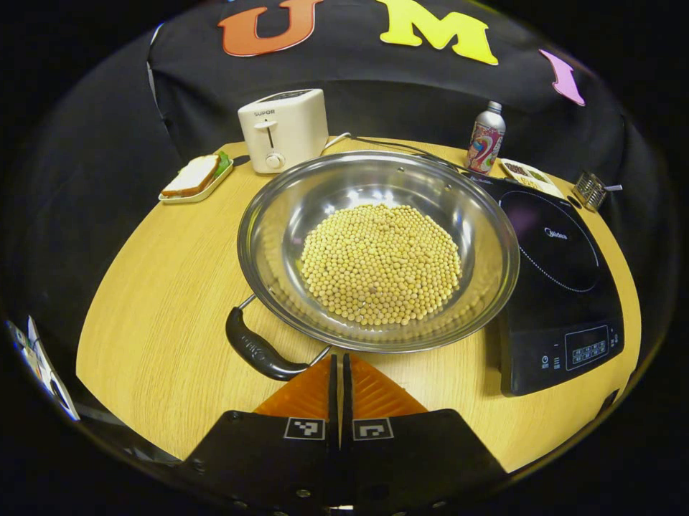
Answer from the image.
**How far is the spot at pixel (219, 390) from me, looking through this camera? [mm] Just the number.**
156

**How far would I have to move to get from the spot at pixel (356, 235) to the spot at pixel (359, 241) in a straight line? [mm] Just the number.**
11

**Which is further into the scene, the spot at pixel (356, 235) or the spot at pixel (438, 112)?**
spot at pixel (438, 112)

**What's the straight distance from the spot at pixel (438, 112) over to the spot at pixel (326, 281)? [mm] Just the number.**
624

